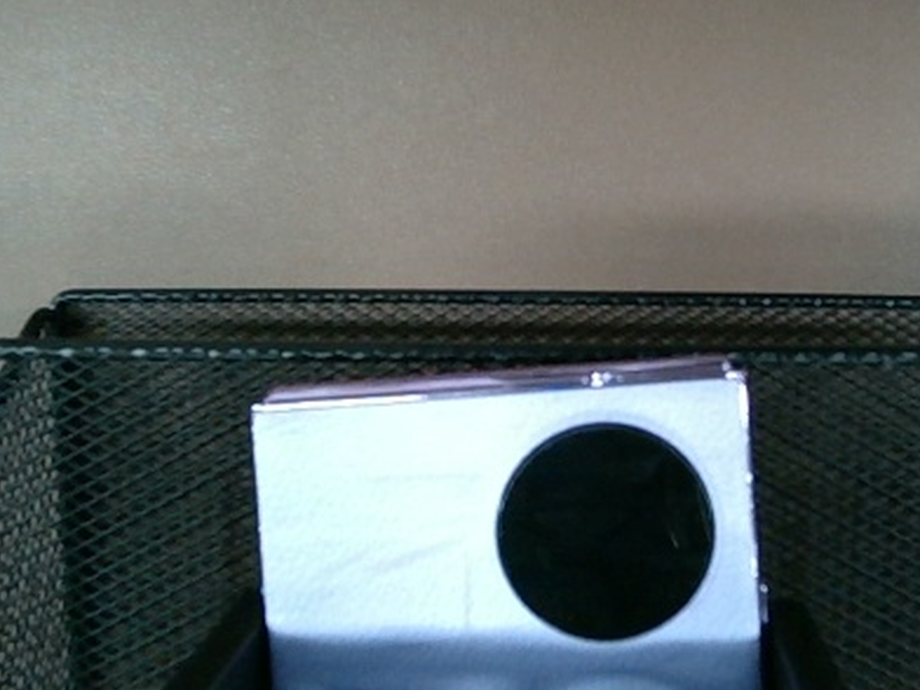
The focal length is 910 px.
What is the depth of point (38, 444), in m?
0.210
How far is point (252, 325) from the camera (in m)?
0.217
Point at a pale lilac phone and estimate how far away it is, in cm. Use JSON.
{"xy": [503, 533], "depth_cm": 13.7}
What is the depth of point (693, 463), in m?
0.140
